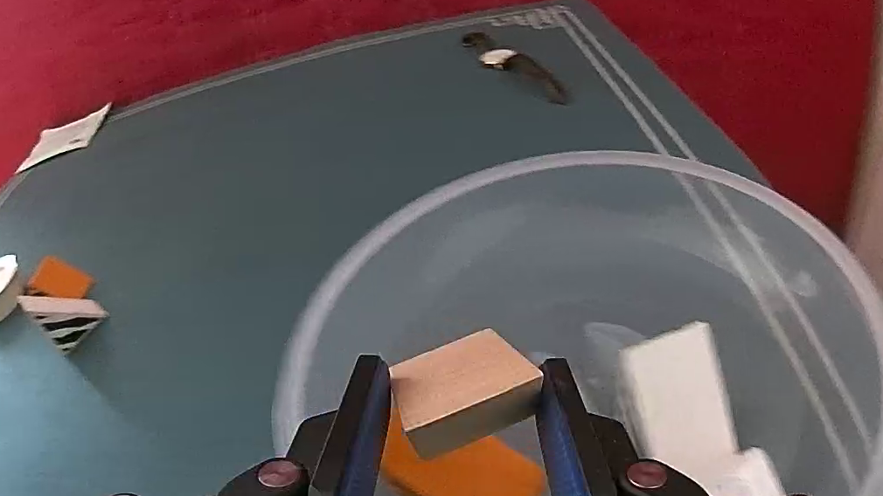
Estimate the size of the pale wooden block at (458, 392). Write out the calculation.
True size ≈ 3.0 cm
Opposite edges: (401, 416), (531, 363)
Size in the image = √((531 - 401)² + (416 - 363)²) = 140 px
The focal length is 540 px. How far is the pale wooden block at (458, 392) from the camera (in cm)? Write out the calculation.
Distance from the camera = focal length × true size / size in the image = 540 × 3.0 / 140 = 11.6 cm
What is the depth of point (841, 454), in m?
0.143
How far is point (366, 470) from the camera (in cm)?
8.7
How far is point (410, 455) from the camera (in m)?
0.158
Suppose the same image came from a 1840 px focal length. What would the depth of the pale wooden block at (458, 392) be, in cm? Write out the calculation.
Distance from the camera = focal length × true size / size in the image = 1840 × 3.0 / 140 = 39.4 cm
